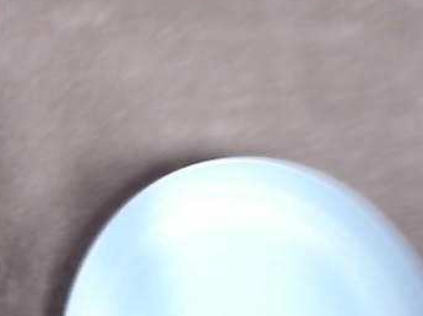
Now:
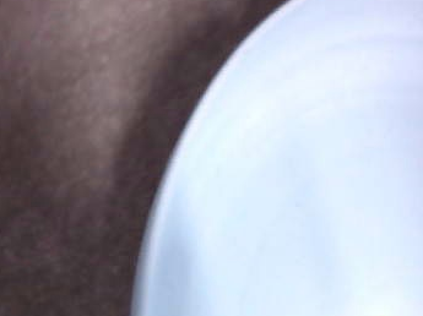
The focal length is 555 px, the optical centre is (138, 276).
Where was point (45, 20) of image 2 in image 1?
[79, 171]
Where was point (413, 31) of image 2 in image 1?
[277, 194]
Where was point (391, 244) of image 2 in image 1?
[267, 310]
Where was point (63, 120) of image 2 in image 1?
[84, 224]
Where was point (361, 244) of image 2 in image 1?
[249, 308]
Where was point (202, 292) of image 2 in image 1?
out of view
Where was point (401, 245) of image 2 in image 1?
[272, 311]
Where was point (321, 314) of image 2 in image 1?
out of view
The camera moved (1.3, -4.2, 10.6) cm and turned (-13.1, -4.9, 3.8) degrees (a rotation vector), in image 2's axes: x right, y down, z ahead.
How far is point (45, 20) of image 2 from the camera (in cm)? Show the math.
In image 1: (79, 171)
Lens distortion: small
Corrected for the turn = (79, 171) rotated by (13.1, 4.9, -3.8) degrees = (113, 35)
Shift in x = 113 − 45 = 68 px
Pixels from centre = 113 − 138 = -25 px
Depth = (focal length × move right − pixels from centre × move ahead) / shift = (555 × 1.3 − (-25) × 10.6) / 68 = (721.5 − (-265)) / 68 = 986.5 / 68 = 14.5 cm
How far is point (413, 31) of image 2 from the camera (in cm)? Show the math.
In image 1: (277, 194)
Lens distortion: small
Corrected for the turn = (277, 194) rotated by (13.1, 4.9, -3.8) degrees = (329, 41)
Shift in x = 329 − 413 = -84 px
Pixels from centre = 329 − 138 = 191 px
Depth = (focal length × move right − pixels from centre × move ahead) / shift = (555 × 1.3 − 191 × 10.6) / (-84) = (721.5 − 2024.6) / (-84) = -1303.1 / (-84) = 15.5 cm
